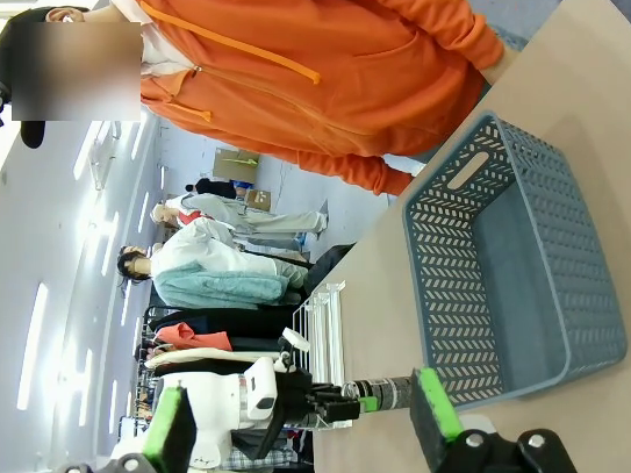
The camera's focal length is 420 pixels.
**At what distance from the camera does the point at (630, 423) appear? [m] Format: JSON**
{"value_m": 0.355}

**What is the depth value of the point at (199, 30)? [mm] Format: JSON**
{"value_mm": 563}

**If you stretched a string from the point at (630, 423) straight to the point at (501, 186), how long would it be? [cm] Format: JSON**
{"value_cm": 39.5}

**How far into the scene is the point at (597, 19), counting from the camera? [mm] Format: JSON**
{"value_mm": 462}

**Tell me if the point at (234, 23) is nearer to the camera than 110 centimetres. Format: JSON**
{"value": true}

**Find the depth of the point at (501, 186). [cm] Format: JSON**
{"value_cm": 61.4}

